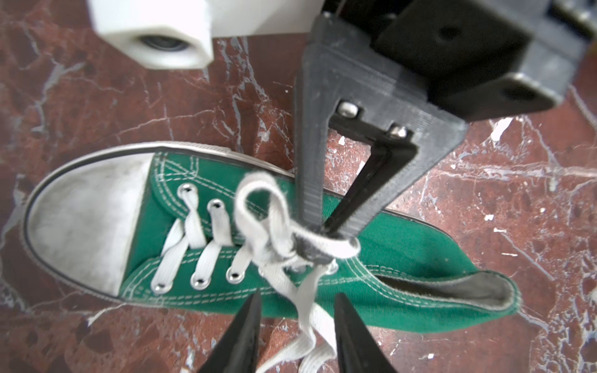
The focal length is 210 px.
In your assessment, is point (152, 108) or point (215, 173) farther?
point (152, 108)

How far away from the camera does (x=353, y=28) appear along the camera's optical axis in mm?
67

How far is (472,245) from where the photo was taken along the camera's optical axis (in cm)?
17.6

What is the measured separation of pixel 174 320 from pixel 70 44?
0.19m

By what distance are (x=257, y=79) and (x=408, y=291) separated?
0.16m

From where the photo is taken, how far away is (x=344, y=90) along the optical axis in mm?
70

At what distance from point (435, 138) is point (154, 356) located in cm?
20.3

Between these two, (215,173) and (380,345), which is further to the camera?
(380,345)

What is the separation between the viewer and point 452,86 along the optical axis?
67 millimetres

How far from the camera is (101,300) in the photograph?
13.8cm

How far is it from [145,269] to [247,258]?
0.162 ft

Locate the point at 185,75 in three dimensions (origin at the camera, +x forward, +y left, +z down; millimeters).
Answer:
(149, 80, -73)

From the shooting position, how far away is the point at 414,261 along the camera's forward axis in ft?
0.43

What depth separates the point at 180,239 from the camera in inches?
4.29

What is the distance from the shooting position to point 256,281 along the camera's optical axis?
11.3 centimetres

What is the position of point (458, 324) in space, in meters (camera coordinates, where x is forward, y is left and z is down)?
(0.115, -0.089, 0.072)

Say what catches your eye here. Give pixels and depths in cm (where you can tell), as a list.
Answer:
- white laces (207, 252)
- scuffed greyish rubber toe cap (87, 219): 10.1 cm
